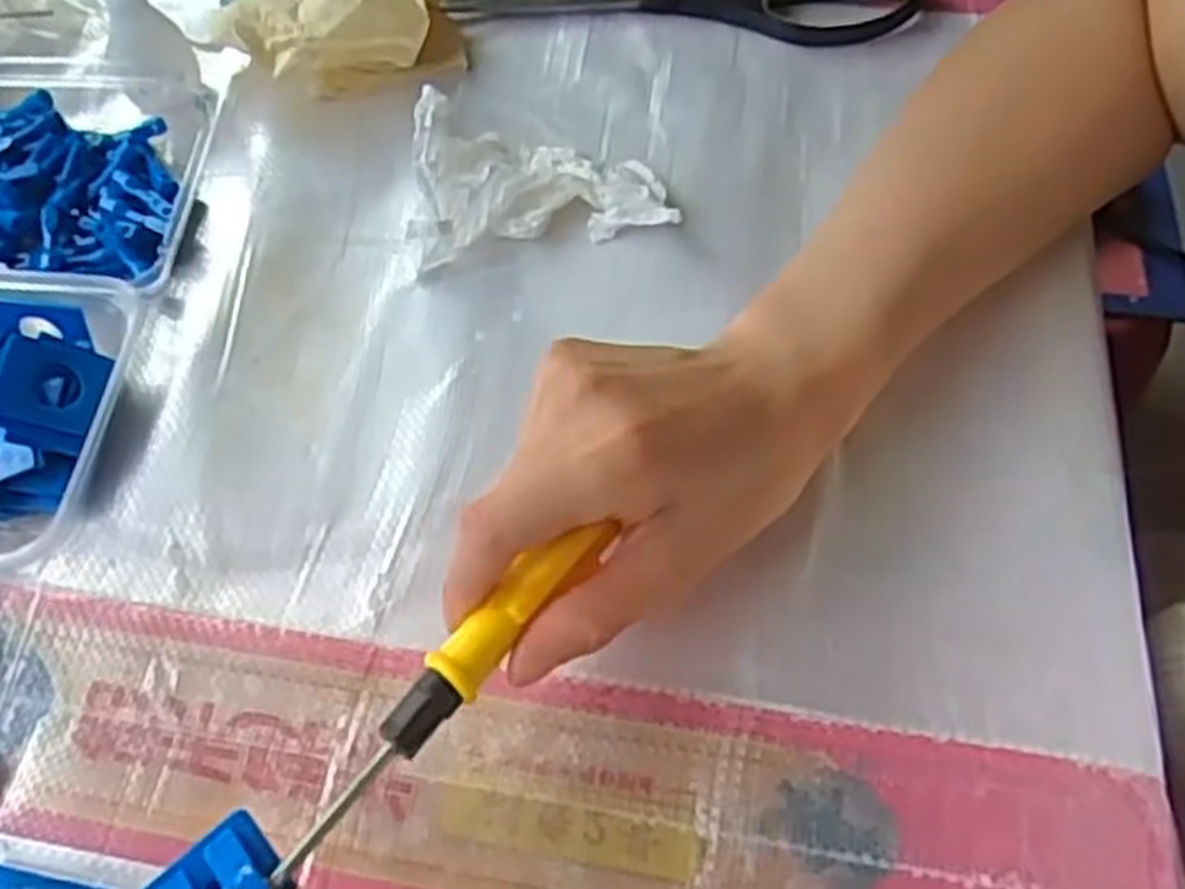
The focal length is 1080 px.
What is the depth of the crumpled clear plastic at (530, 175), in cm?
43.1
